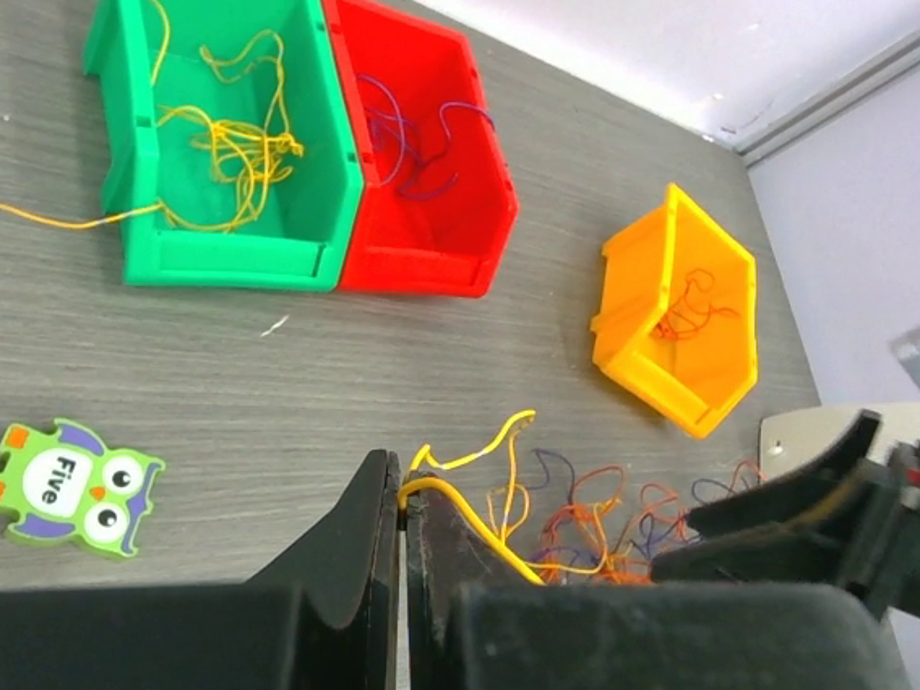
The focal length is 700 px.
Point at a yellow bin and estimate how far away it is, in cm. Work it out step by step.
Position in the image: (706, 276)
Edges: (603, 244), (753, 384)
Span in pixels = sqrt((753 - 603)^2 + (384 - 244)^2) = 205 px
Physical span ≈ 17.7 cm
Distance = focal length * physical span / span in pixels = 700 * 17.7 / 205 = 60.4 cm
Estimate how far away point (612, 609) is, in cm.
3.4
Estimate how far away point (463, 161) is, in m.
0.488
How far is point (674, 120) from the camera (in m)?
0.829
